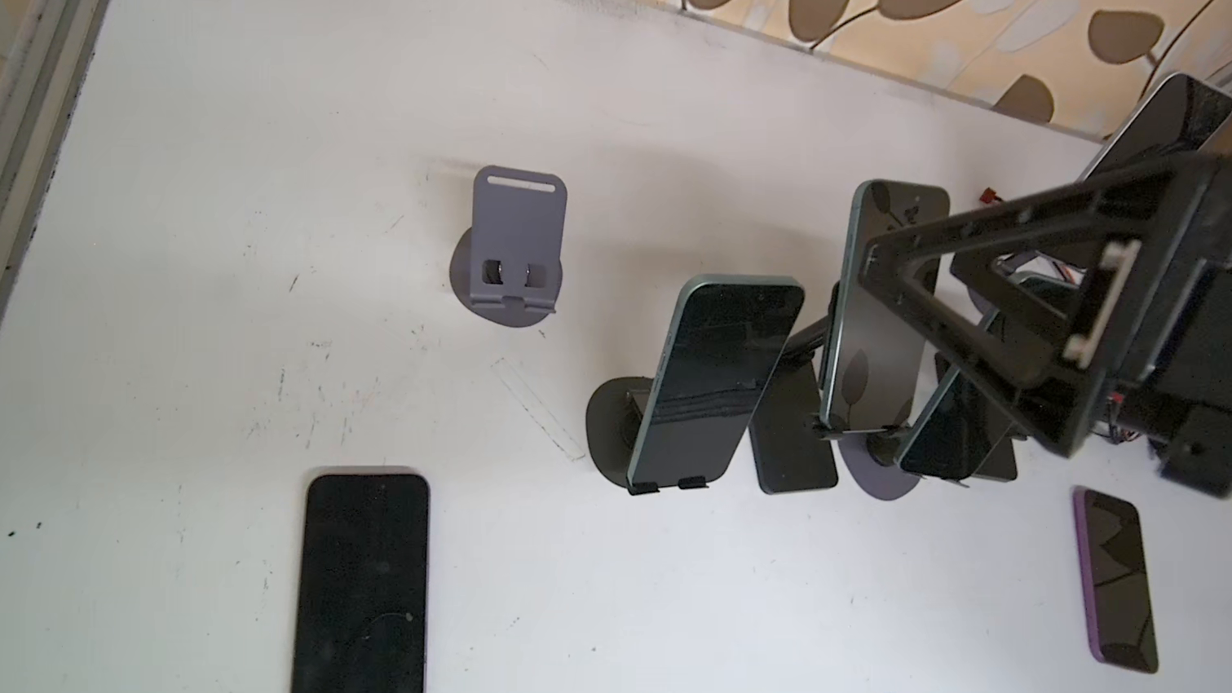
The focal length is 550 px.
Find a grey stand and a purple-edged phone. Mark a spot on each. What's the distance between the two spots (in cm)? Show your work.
Grey stand: pixel (504, 272), depth ≈ 36.4 cm
Purple-edged phone: pixel (1112, 558), depth ≈ 50.4 cm
Offset across the image ≈ 57.7 cm
Depth offset = 50.4 - 36.4 = 14.0 cm
Distance = sqrt(offset across the image^2 + depth offset^2) = sqrt(57.7^2 + 14.0^2) = 59.4 cm
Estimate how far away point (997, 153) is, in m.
0.653
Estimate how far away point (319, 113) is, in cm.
41.2
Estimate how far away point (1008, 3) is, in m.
0.595
